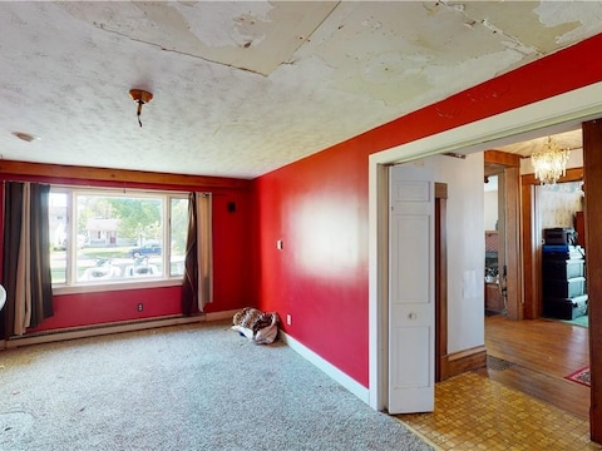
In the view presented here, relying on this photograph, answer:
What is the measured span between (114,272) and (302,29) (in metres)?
4.63

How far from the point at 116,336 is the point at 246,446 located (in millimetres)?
3138

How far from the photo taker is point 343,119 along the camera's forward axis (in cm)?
257

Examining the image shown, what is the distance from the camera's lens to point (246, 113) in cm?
240

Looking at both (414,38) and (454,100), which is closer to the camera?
(414,38)

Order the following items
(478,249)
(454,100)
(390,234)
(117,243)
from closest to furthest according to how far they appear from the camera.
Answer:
(454,100), (390,234), (478,249), (117,243)

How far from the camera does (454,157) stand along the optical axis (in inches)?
135

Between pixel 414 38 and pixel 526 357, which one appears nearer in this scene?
pixel 414 38

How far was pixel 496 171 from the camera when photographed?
5.68m

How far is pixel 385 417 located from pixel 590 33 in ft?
8.93

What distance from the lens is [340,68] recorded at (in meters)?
1.75

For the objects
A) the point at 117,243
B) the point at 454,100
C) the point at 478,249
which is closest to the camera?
the point at 454,100

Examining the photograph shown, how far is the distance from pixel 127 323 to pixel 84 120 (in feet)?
10.7

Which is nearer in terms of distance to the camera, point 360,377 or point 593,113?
point 593,113

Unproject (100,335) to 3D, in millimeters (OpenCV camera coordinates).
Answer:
(-2878, 1570, 4409)

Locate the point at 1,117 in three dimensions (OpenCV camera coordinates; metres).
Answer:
(-2.36, -0.85, 2.37)

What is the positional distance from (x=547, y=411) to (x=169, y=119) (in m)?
3.92

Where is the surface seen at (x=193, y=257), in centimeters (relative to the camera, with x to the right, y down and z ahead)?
(-175, 52, 507)

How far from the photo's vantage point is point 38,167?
402cm

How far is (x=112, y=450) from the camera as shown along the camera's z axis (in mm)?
2119

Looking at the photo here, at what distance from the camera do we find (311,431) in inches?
94.9

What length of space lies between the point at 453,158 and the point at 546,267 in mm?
3768

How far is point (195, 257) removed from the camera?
16.7 feet
